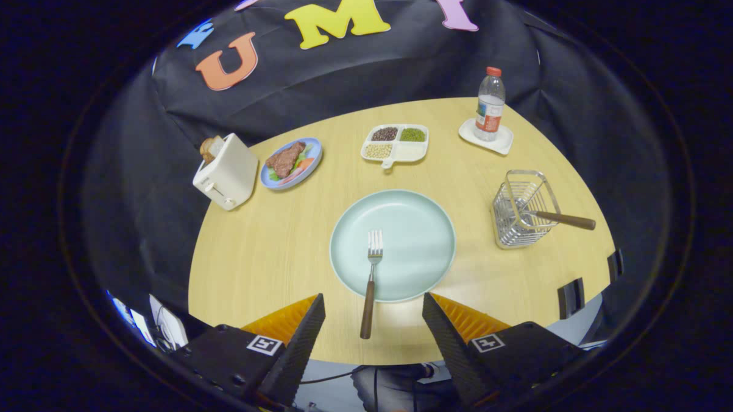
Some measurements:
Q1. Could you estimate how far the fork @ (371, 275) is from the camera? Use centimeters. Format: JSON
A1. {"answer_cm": 27.6}

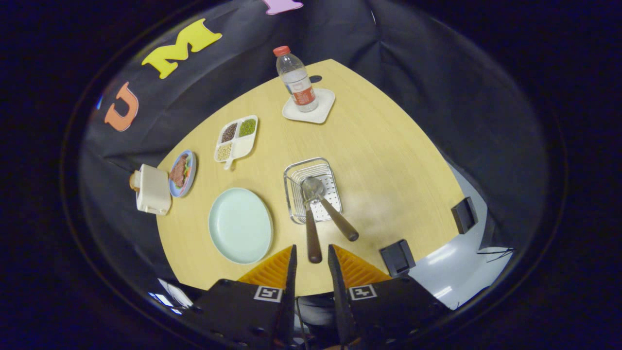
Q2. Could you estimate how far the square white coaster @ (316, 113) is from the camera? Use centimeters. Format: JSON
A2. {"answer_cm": 38.5}

